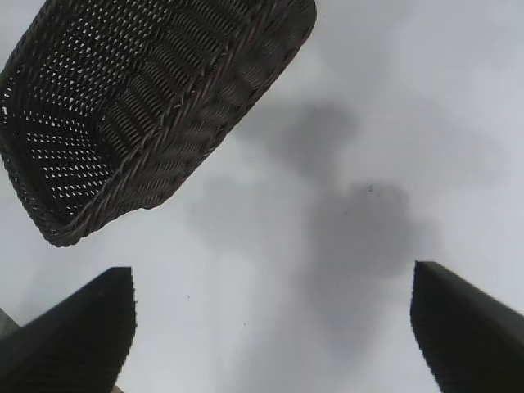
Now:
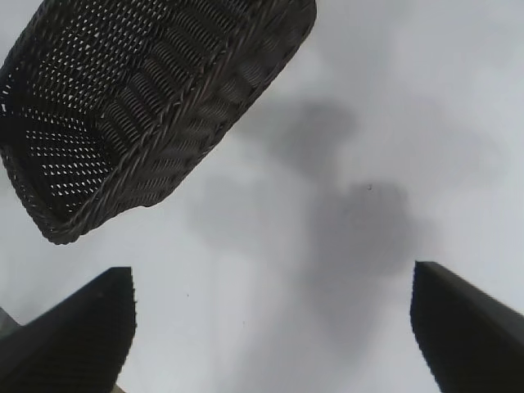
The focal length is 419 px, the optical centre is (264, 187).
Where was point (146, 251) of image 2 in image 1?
[147, 253]
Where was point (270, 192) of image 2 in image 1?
[270, 194]
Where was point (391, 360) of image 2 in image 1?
[391, 362]
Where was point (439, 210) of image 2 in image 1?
[439, 211]
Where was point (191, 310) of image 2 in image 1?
[191, 312]
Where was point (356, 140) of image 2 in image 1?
[356, 141]
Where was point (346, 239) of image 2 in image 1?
[346, 240]
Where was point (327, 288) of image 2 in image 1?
[327, 289]
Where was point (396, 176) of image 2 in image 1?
[396, 177]
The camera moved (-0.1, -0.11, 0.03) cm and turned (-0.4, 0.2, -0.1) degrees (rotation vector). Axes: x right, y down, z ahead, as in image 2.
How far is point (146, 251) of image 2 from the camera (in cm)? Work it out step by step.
Same point in image 1: (147, 253)
Lens distortion: small
With the camera's turn undone = (147, 253) rotated by (0.4, -0.2, 0.1) degrees = (145, 250)
Parallax in x = 145 - 146 = -1 px, too small to triangulate
Depth ~ 35.7 cm
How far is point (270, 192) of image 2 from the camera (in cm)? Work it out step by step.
Same point in image 1: (270, 194)
Lens distortion: small
With the camera's turn undone = (270, 194) rotated by (0.4, -0.2, 0.1) degrees = (269, 191)
Parallax in x = 269 - 270 = -1 px, too small to triangulate
Depth ~ 31.6 cm
